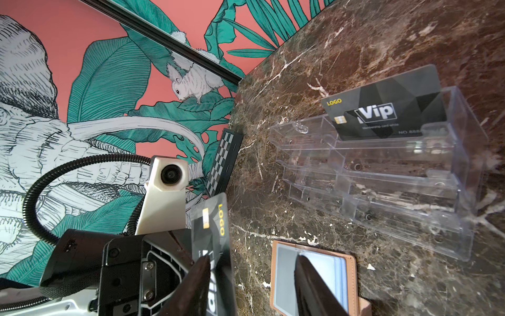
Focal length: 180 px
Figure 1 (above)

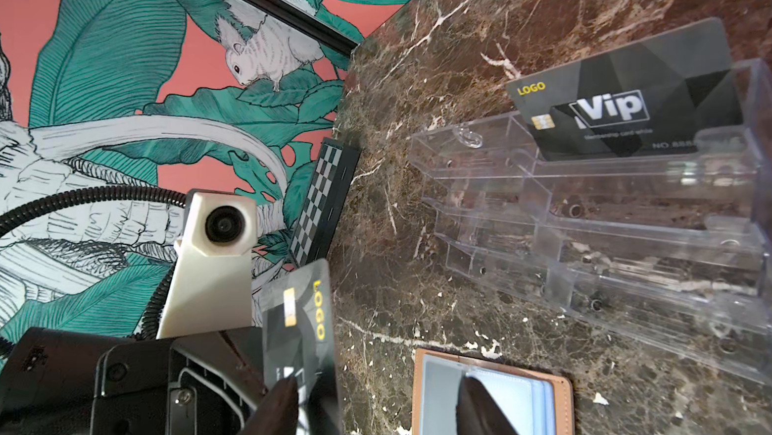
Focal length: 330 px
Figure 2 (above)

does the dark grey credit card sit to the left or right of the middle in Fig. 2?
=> Right.
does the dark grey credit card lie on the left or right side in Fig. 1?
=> Right.
